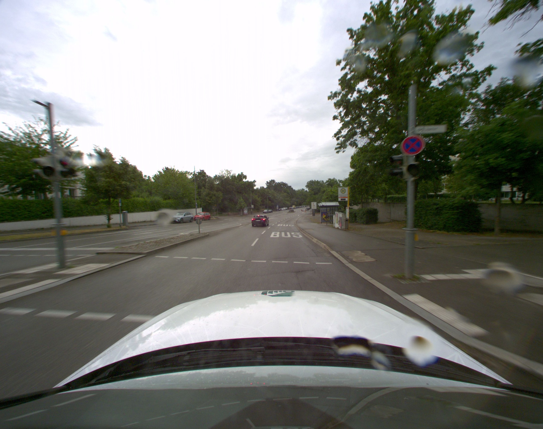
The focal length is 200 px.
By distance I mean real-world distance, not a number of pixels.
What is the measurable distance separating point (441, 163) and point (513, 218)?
15.7ft

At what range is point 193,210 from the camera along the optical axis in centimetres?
4684

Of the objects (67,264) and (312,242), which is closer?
(67,264)

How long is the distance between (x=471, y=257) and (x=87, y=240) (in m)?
17.4

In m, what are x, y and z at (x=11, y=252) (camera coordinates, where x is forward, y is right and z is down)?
(8.36, -10.85, 1.57)

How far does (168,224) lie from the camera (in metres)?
27.2

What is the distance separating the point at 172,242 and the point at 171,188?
117 ft

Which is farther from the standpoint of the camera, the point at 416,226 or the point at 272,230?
the point at 272,230

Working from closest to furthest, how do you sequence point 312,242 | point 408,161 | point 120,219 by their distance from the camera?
point 312,242
point 408,161
point 120,219

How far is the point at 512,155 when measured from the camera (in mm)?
8512

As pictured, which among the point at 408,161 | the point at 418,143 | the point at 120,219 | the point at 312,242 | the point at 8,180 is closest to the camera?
the point at 418,143

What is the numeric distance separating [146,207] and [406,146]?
119 feet

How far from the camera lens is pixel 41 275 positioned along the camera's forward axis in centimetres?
474

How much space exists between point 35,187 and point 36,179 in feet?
5.86

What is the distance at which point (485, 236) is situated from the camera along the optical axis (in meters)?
9.27

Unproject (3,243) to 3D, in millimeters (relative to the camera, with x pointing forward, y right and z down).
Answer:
(11316, -15159, 1673)

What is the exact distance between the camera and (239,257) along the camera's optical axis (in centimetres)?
695

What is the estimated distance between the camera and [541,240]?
7530 millimetres

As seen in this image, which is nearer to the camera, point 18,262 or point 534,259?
point 534,259

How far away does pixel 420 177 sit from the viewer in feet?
48.8

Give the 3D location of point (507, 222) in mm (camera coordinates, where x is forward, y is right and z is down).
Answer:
(11174, 12746, 485)

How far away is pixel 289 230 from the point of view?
20.1m

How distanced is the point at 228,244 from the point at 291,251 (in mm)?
3330
